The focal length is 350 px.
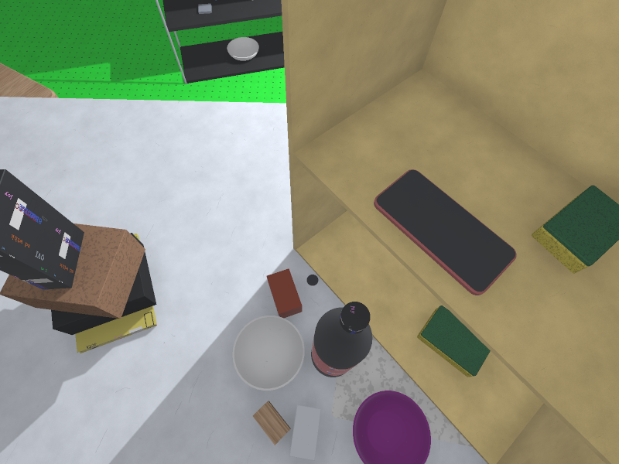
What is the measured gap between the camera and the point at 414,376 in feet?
2.005

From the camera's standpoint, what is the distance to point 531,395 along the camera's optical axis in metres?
0.602

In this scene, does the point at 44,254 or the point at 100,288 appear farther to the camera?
the point at 100,288

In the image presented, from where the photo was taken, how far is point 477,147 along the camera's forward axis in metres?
0.451

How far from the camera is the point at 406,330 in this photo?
2.117 feet

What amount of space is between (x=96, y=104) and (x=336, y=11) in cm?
80.0

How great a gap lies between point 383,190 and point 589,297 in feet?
0.782

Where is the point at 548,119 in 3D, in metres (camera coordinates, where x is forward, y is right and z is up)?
(0.416, 0.280, 0.132)

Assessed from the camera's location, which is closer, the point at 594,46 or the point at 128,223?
the point at 594,46

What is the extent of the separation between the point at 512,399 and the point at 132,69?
2.091 metres

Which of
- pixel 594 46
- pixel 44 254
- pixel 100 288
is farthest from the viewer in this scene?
pixel 100 288

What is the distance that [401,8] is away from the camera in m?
0.377

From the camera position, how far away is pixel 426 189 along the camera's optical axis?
411 mm

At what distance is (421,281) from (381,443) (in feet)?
1.139

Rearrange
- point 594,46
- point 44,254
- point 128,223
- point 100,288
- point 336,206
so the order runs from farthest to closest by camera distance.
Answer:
point 128,223, point 336,206, point 100,288, point 44,254, point 594,46

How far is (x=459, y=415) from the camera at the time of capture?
1.922 ft

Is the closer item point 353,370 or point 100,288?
point 100,288

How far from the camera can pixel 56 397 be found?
592 millimetres

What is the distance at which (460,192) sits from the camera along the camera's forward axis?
0.420 metres

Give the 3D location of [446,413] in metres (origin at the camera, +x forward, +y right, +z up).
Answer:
(0.587, 0.226, -0.301)

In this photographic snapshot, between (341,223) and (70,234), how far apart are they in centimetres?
47.3

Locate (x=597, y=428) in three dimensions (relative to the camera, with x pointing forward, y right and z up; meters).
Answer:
(0.313, 0.255, -0.174)

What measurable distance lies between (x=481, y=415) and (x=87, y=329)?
2.273 feet
